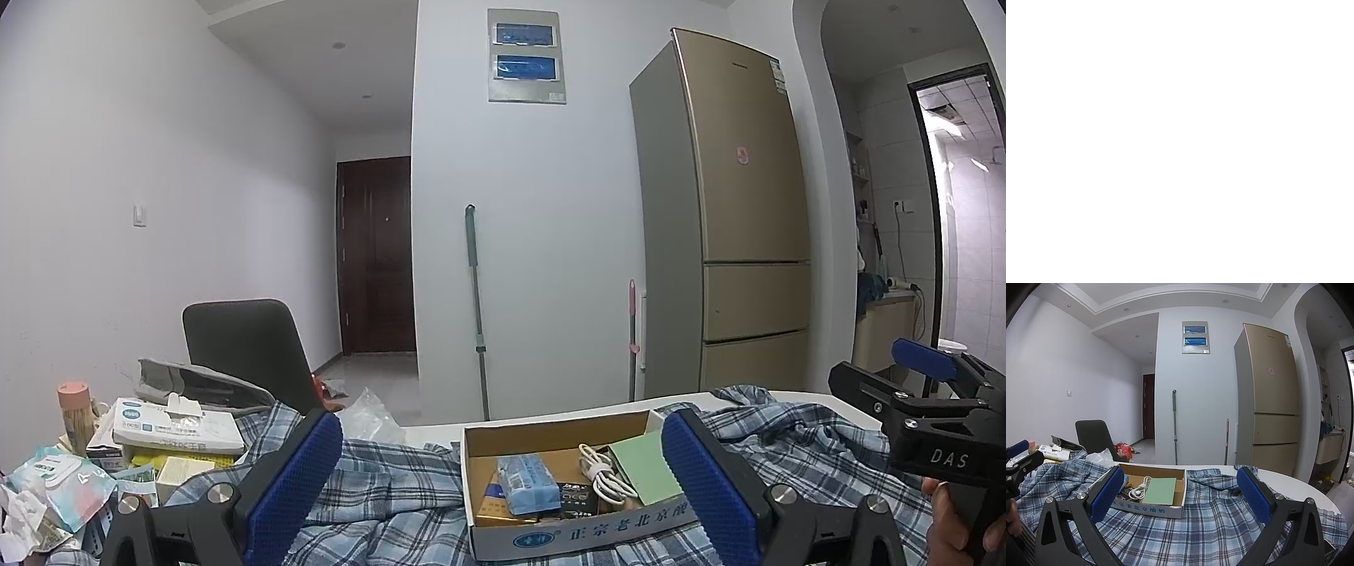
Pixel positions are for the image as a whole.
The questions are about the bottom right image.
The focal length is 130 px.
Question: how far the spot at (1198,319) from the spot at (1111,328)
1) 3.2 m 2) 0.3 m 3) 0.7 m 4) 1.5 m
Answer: 4

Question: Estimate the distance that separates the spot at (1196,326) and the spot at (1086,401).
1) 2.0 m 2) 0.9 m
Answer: 1

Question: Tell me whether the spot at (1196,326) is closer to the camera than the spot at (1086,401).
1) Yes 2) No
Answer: 1

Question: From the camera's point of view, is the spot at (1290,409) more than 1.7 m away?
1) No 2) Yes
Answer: 1

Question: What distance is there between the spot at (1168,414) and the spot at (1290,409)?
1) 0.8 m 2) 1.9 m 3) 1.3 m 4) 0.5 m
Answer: 3

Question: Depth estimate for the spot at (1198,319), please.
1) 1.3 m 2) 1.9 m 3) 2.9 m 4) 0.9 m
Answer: 1

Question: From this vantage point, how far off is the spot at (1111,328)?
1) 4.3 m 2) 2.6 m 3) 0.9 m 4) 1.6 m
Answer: 4

